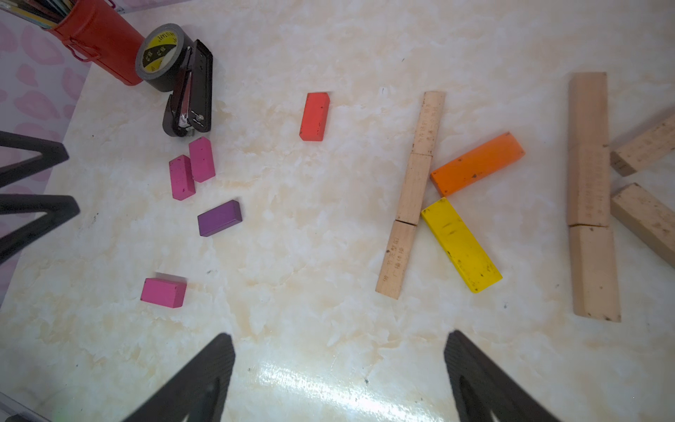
point 547,132 distance to camera:
255 mm
point 204,408 distance to camera:
80 mm
point 159,396 distance to camera:
65 mm
point 552,68 distance to camera:
267 mm
point 544,121 distance to camera:
258 mm
point 243,58 distance to camera:
398 mm
measured depth of point 200,146:
361 mm
d(point 200,146, point 547,132):
447 mm
